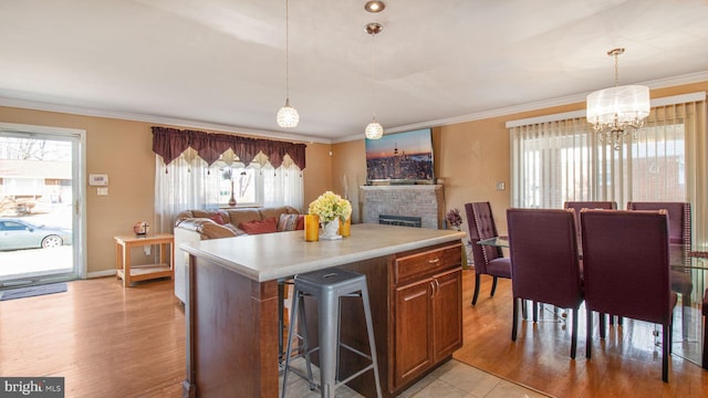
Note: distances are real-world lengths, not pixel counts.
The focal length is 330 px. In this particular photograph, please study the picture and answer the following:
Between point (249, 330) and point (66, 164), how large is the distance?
4977 mm

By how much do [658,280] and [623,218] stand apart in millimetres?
427

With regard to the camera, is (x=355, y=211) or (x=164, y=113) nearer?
(x=164, y=113)

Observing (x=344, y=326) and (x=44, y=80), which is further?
(x=44, y=80)

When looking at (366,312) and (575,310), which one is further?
(575,310)

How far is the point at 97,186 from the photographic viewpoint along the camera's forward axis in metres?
4.82

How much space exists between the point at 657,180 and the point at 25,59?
650 centimetres

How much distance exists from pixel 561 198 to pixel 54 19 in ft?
18.0

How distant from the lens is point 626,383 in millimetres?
2100

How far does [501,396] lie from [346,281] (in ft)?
4.06

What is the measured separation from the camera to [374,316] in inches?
76.0

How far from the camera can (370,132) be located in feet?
10.4

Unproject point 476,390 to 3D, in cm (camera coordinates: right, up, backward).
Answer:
(75, -118, -204)

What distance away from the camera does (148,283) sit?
4.55 m

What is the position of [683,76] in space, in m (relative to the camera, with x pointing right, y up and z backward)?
(3.52, 1.31, -3.54)

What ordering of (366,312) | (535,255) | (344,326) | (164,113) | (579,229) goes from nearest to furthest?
1. (366,312)
2. (344,326)
3. (535,255)
4. (579,229)
5. (164,113)

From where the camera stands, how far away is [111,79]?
11.5 feet

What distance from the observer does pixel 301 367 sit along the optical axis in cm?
235

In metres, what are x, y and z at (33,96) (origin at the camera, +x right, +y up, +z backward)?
(-3.97, 1.27, -4.11)

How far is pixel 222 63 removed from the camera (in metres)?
3.13

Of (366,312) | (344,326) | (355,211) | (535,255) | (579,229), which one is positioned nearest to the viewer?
(366,312)

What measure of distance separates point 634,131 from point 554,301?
2.72 m

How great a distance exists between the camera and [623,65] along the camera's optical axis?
3.26 meters
